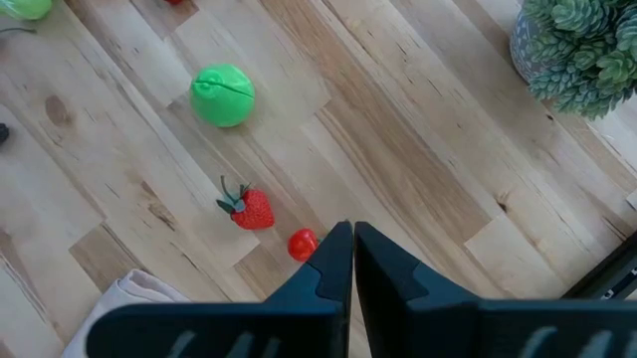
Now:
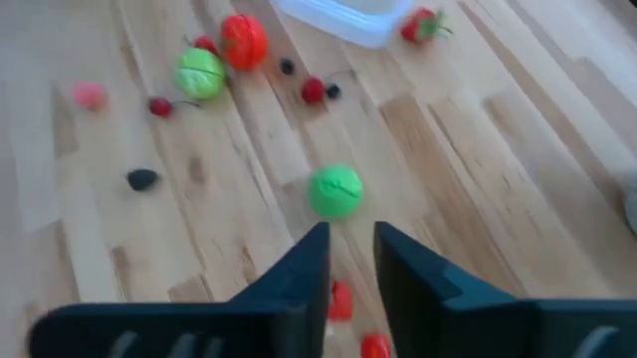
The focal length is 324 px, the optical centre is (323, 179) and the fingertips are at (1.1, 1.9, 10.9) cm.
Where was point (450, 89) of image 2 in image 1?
out of view
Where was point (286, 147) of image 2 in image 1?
[158, 61]
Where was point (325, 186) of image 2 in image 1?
[201, 84]
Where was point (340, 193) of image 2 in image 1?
[221, 90]
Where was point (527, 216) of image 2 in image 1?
[426, 80]
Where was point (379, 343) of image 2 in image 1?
[304, 236]
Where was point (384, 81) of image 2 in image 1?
out of view
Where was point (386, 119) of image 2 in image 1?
[265, 5]
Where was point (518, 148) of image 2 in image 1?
[407, 11]
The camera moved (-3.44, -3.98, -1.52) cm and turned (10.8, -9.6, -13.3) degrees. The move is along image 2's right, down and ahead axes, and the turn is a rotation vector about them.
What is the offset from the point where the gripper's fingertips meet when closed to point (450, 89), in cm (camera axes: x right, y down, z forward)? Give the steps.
In image 1: out of view, so can't triangulate
Depth ≈ 32.6 cm
Right of the camera = (x − centre x) × depth / focal length = (450 − 323) × 32.6 / 324 = 12.8 cm
Down from the camera = (y − centre y) × depth / focal length = (89 − 179) × 32.6 / 324 = -9.1 cm
From the fingertips = (right, down, depth) − fingertips = (12.8, -9.1, 32.6) − (1.1, 1.9, 10.9) = (11.7, -11.0, 21.7) cm
Would closing now pinch that exact spot? no
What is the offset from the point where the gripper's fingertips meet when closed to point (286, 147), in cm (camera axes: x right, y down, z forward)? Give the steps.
In image 1: (158, 61)
Lens distortion: small
With the camera's turn undone = (158, 61) rotated by (-10.8, 9.6, 13.3) degrees = (249, 106)
Parallax in y = 106 − 147 = -41 px
Pixels from centre = 106 − 179 = -73 px
Depth = (focal length × move down − pixels from centre × move ahead) / parallax = (324 × (-3.98) − (-73) × (-1.52)) / (-41) = (-1289.52 − 110.96) / (-41) = -1400.48 / (-41) = 34.2 cm
Right of the camera = (x − centre x) × depth / focal length = (286 − 323) × 34.2 / 324 = -3.9 cm
Down from the camera = (y − centre y) × depth / focal length = (147 − 179) × 34.2 / 324 = -3.4 cm
From the fingertips = (right, down, depth) − fingertips = (-3.9, -3.4, 34.2) − (1.1, 1.9, 10.9) = (-5.0, -5.3, 23.3) cm
Would closing now pinch that exact spot? no
